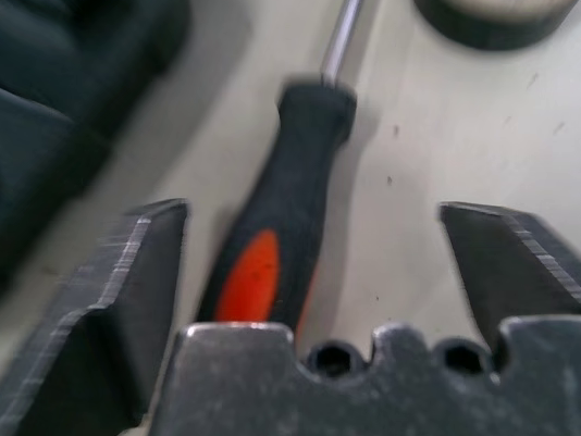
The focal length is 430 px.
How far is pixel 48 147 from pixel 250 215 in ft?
0.195

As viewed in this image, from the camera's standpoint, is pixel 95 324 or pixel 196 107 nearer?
pixel 95 324

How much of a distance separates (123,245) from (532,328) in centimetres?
6.1

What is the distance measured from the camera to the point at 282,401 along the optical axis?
0.164 feet

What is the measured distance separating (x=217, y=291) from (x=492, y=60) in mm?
118

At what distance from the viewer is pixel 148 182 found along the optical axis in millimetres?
135

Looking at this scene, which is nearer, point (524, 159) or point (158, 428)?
point (158, 428)

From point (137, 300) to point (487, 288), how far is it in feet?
0.215

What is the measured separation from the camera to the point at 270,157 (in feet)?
0.394

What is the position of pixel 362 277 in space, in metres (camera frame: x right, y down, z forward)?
(0.021, 0.017, 0.124)

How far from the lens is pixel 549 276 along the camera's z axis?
2.60 inches

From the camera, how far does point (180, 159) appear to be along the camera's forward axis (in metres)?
0.137

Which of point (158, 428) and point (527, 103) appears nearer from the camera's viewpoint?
point (158, 428)

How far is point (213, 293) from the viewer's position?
10.8cm

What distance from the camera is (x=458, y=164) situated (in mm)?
133

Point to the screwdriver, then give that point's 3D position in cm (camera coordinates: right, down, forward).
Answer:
(274, 235), at (-0.4, 0.4, 10.8)

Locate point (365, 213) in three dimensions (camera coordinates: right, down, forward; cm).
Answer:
(2.2, -0.1, 12.9)

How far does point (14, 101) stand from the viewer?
4.46 inches
